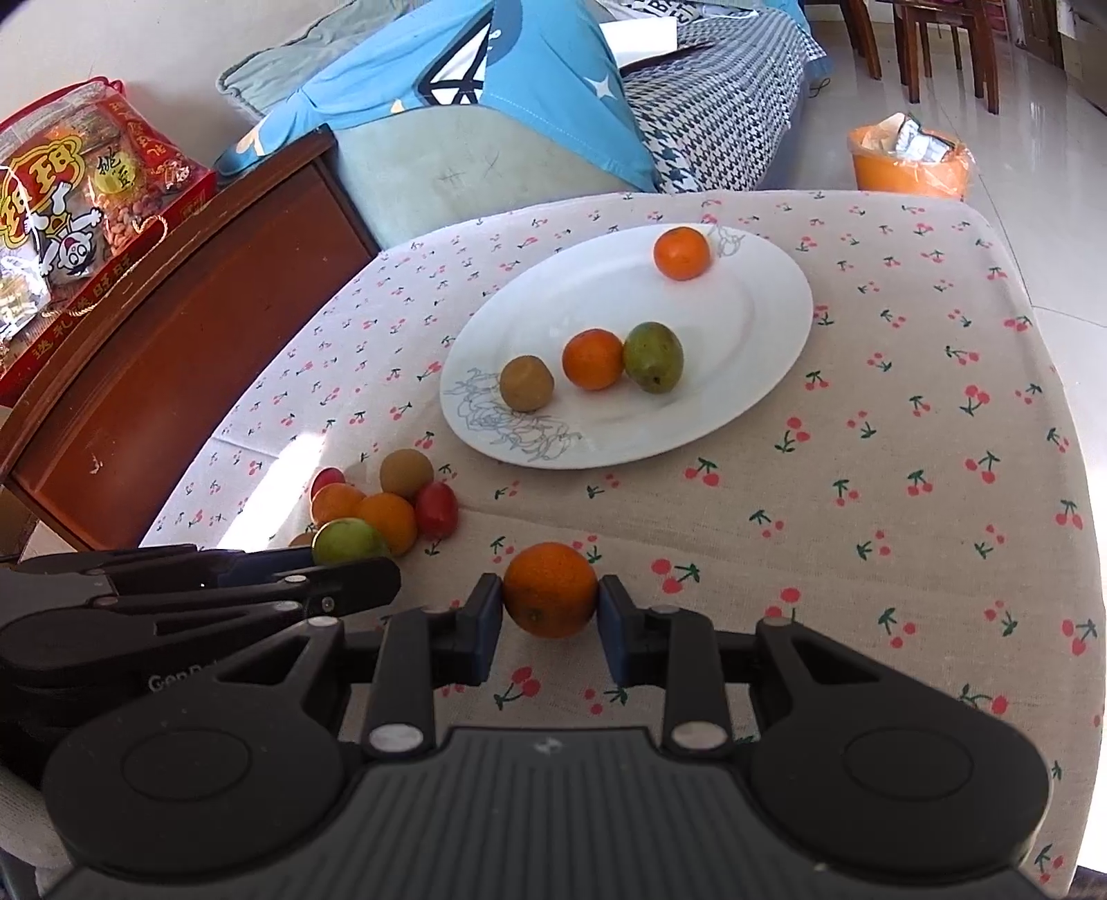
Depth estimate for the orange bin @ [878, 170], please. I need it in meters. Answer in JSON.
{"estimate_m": 0.506}
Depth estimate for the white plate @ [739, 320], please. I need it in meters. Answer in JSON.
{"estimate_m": 0.239}
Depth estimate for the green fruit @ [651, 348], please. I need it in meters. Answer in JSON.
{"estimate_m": 0.215}
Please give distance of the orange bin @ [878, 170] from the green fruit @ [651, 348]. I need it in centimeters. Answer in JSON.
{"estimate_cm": 60.9}
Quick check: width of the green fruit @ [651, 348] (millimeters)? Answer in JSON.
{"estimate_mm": 27}
